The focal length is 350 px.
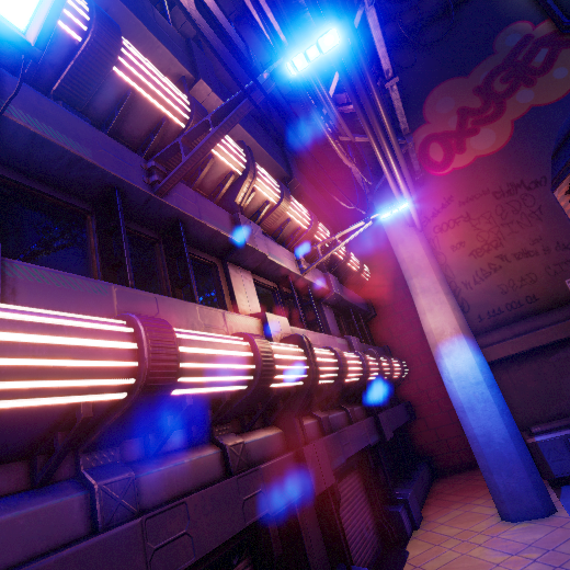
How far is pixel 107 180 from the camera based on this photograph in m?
4.85

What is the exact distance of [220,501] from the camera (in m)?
3.91

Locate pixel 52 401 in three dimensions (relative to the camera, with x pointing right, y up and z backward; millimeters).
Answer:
(-1692, -858, -2587)

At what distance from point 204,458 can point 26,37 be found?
13.9ft

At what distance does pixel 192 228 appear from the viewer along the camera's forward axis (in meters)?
6.27

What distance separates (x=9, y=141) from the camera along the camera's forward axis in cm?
398

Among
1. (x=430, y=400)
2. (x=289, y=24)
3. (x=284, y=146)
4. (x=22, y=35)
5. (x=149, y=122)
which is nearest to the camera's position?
(x=22, y=35)

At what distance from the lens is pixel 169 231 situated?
5976mm

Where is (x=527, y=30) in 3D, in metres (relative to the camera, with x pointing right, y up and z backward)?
(9.31, 9.70, -13.56)

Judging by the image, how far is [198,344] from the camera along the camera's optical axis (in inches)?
154

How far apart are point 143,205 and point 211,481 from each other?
3.98 meters

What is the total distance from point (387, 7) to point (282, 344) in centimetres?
1456

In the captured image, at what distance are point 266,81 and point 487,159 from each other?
1176 centimetres

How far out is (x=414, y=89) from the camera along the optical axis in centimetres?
1533

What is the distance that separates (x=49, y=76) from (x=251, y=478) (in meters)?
5.99

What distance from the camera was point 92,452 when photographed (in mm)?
3361

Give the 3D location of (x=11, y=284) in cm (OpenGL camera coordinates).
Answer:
(-231, -1, -307)

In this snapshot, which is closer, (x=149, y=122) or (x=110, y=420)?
(x=110, y=420)

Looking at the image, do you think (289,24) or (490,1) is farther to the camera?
(490,1)

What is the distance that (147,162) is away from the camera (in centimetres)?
560

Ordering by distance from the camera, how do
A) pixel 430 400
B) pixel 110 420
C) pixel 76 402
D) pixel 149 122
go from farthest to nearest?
1. pixel 430 400
2. pixel 149 122
3. pixel 110 420
4. pixel 76 402

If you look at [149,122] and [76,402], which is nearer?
[76,402]

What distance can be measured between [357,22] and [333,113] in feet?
6.19
